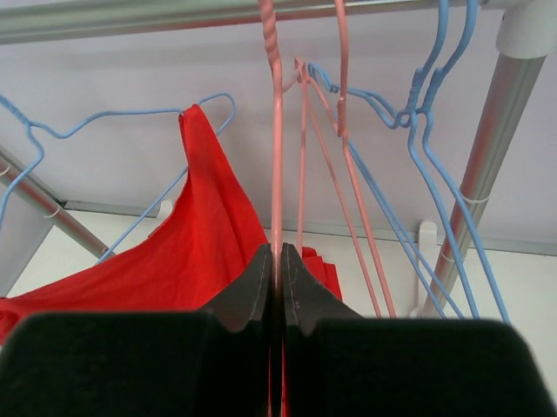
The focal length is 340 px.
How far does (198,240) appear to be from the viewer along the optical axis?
0.44 m

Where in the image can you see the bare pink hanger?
[276, 131]

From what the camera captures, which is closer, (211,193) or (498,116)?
(498,116)

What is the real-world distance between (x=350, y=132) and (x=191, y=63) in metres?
0.23

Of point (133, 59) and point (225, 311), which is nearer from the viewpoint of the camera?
point (225, 311)

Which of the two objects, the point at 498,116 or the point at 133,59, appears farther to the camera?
the point at 133,59

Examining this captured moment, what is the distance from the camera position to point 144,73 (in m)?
0.47

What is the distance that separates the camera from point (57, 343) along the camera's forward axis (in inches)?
1.27

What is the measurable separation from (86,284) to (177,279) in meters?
0.13

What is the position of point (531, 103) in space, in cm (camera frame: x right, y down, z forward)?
(28.8, -12.5, 38.4)

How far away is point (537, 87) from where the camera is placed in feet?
1.20

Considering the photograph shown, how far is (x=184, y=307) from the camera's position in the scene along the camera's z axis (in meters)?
0.47

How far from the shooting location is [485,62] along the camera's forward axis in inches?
14.26

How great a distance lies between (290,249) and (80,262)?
0.74 meters

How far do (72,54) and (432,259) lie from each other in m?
0.64

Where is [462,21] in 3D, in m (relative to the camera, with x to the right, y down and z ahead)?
(0.182, -0.191, 0.335)

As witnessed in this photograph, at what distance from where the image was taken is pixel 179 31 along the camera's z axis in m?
0.41

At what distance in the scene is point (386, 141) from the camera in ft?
1.57

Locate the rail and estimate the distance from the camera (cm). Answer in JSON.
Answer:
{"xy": [131, 18], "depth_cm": 19.1}
